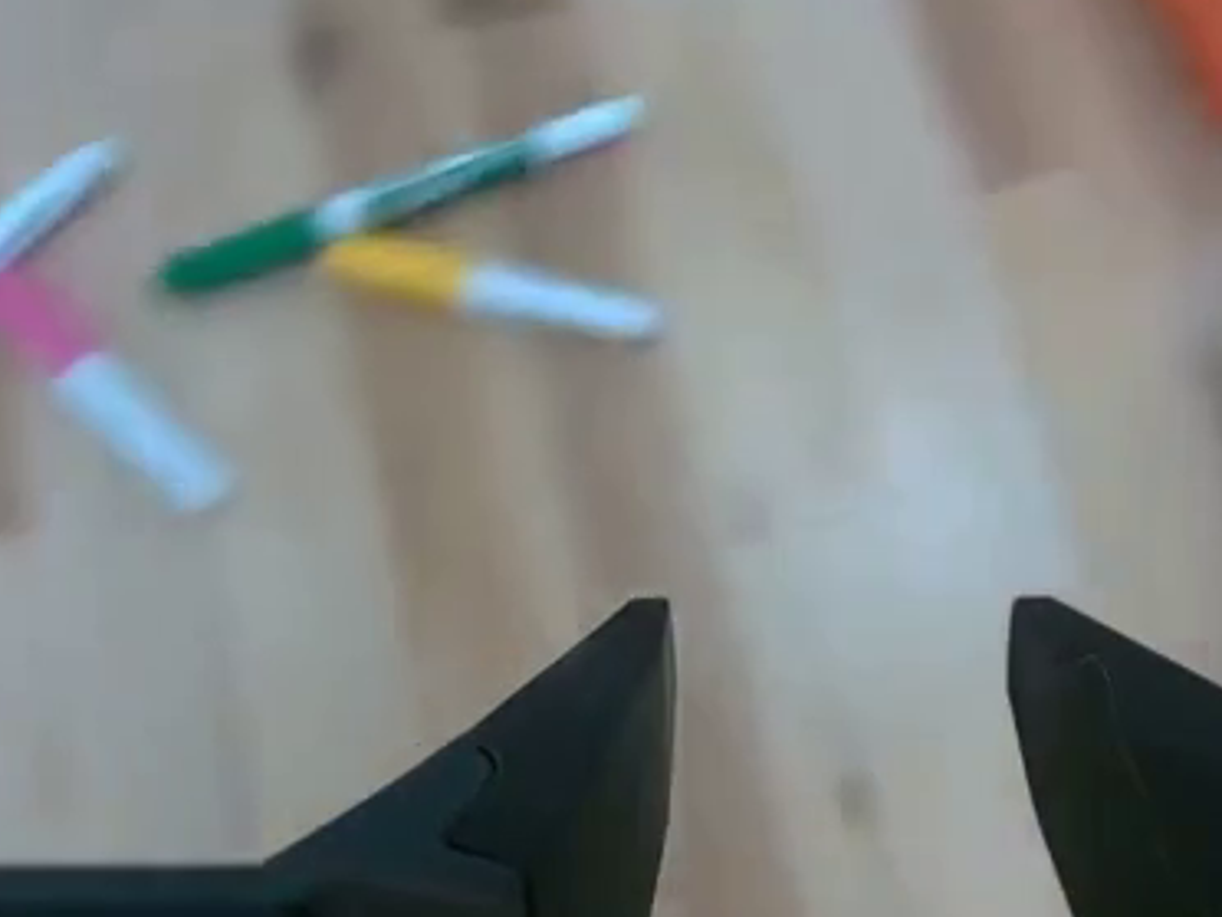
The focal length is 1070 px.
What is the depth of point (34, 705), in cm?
26.4
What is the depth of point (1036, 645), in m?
0.097
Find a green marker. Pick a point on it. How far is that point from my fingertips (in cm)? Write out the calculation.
Where the fingertips would meet: at (842, 630), depth ~ 10.9 cm
Green marker: at (280, 244), depth ~ 28.1 cm
Ahead = object depth - fingertip depth = 28.1 - 10.9 = 17.2 cm
Right of the fingertips ~ -13.2 cm
Down from the fingertips ~ -7.3 cm
Straight-line distance = sqrt(ahead**2 + right**2 + down**2) = sqrt(17.2**2 + (-13.2)**2 + (-7.3)**2) = 22.9 cm
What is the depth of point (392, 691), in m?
0.267
